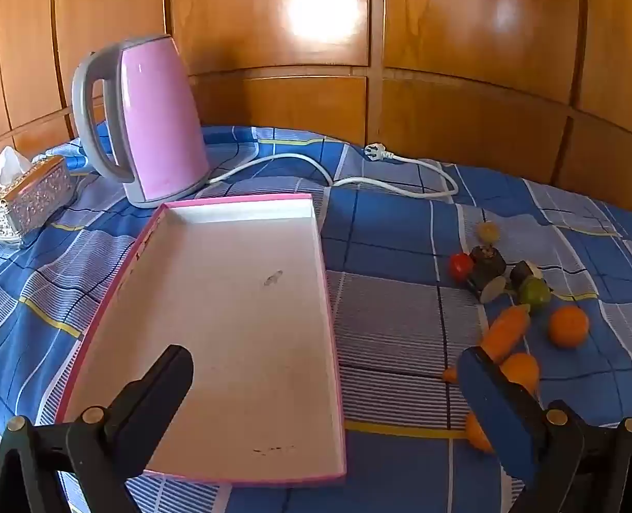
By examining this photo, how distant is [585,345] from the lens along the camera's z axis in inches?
8.36

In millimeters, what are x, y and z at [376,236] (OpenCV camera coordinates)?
(68, -22, 353)

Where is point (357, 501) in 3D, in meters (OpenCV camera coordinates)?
(0.022, 0.141, 0.141)

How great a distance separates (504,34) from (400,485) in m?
0.608

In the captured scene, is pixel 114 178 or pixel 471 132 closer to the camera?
pixel 114 178

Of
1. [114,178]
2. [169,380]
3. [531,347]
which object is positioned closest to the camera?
[169,380]

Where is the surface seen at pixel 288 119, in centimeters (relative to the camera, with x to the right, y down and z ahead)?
(-5.0, -24.7, 53.4)

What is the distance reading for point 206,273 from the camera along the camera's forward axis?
29.6cm

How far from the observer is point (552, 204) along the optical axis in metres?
0.417

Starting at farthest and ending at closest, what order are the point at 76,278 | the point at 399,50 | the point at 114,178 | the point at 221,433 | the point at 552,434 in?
the point at 399,50 > the point at 114,178 > the point at 76,278 > the point at 221,433 > the point at 552,434

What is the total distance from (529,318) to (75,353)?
0.395m

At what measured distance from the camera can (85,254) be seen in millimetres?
326

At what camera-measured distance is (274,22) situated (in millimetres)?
426

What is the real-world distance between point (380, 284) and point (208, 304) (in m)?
0.157

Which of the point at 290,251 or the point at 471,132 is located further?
the point at 471,132

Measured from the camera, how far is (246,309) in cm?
26.0

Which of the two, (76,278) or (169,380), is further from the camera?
(76,278)

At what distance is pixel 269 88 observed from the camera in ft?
1.655

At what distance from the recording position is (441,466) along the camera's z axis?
0.154 m

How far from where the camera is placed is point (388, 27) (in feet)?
1.328

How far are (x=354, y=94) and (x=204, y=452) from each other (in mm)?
535

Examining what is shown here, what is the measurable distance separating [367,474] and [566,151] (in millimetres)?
639

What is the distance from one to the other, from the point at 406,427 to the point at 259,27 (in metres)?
0.585
